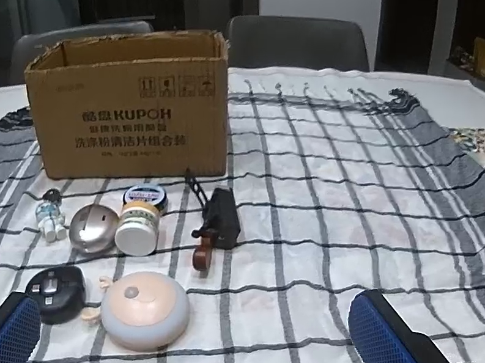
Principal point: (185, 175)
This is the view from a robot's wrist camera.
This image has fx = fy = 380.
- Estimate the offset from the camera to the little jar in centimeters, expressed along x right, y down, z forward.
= (-5.0, 4.2, 34.0)
